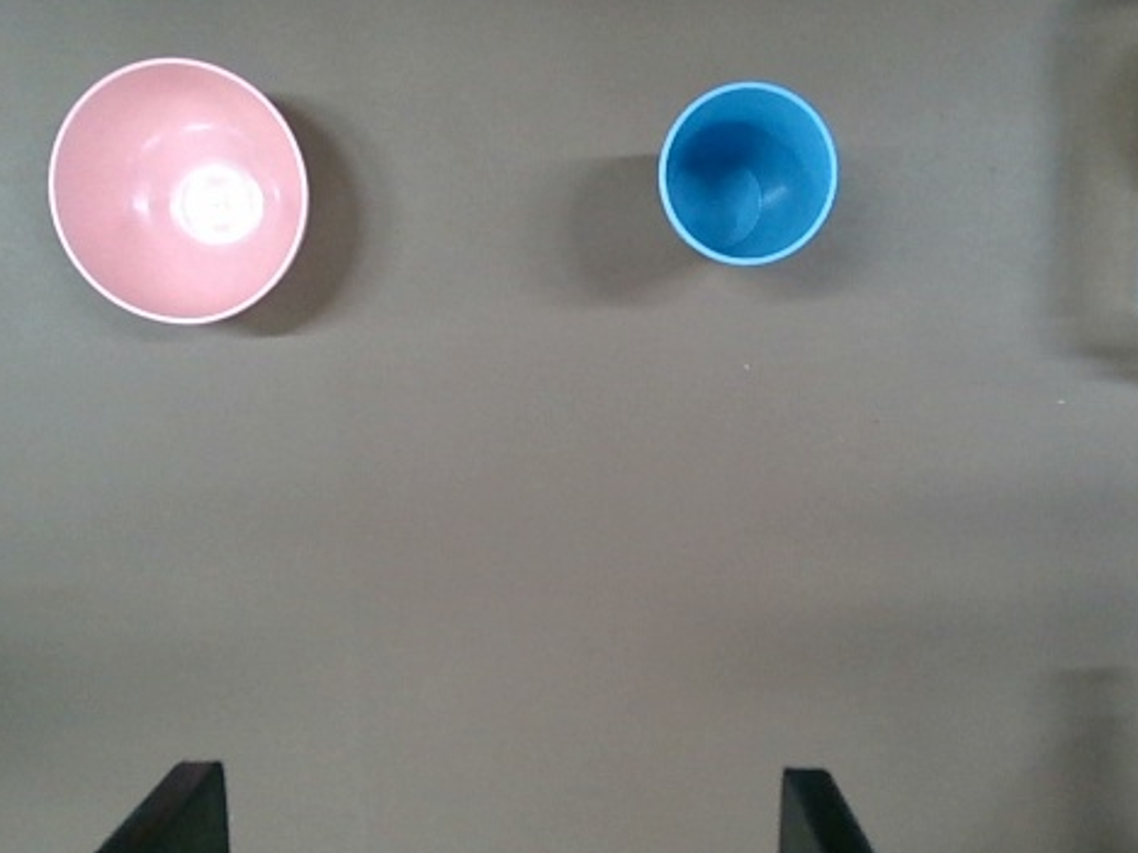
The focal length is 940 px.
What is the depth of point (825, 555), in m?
0.56
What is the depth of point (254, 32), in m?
0.53
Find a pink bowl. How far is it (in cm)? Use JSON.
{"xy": [176, 168], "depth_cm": 52.6}
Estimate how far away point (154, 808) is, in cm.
13.1
